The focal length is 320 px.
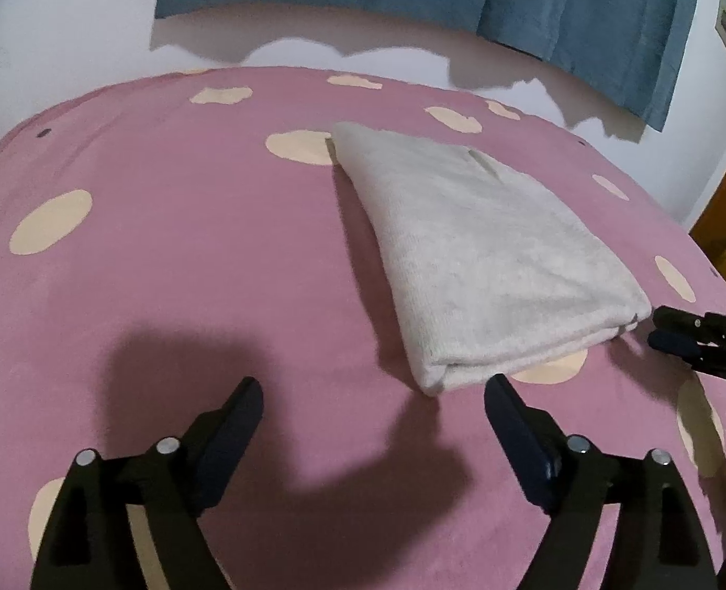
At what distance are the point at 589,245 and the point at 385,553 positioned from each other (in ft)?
0.867

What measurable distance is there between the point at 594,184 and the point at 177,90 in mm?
778

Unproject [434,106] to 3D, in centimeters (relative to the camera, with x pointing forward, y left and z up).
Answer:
(51.6, -13.1, 35.2)

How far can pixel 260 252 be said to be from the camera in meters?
0.197

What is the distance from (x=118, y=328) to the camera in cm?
14.1

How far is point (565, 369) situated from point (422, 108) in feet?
1.593

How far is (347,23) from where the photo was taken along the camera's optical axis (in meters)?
0.551

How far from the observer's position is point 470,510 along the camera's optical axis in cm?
11.2

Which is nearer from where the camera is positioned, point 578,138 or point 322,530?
point 322,530

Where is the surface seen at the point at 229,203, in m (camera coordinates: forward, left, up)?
(0.226, 0.103, 0.069)

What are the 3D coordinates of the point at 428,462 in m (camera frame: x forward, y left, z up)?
(0.127, -0.028, -0.074)

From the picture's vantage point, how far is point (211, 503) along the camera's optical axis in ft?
0.212

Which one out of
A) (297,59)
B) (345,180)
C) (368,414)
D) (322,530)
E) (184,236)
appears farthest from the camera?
(297,59)

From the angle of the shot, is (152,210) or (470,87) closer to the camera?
(152,210)

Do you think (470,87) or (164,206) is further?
(470,87)

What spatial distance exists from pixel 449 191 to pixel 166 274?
0.197m

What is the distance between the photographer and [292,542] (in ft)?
0.314

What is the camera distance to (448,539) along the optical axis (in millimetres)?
103

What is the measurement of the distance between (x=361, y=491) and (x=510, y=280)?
0.447 ft

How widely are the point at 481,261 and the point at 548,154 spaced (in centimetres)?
49.5

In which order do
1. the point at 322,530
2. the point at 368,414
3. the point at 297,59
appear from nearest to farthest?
the point at 322,530 → the point at 368,414 → the point at 297,59

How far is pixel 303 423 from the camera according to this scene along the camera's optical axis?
131 millimetres

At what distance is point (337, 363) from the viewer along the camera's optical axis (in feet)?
0.506
